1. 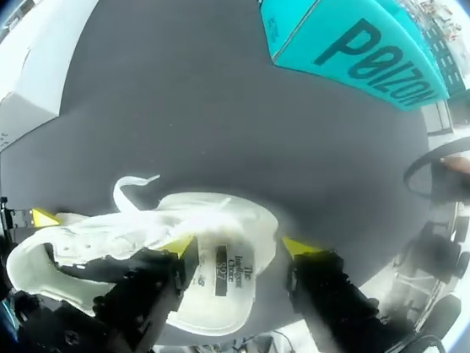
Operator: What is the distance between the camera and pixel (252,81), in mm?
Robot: 197
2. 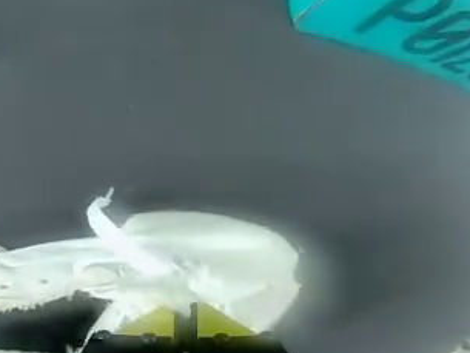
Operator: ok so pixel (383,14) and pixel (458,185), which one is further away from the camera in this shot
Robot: pixel (458,185)
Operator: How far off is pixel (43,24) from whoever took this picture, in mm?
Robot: 204
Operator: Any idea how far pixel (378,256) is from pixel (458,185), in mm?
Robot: 169
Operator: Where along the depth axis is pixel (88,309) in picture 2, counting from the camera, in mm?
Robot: 171
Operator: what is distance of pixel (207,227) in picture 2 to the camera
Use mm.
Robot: 215
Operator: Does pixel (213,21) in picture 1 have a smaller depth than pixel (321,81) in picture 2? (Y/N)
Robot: Y
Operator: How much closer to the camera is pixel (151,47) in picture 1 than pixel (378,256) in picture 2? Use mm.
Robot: 122
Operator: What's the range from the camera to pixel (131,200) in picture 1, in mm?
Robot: 172
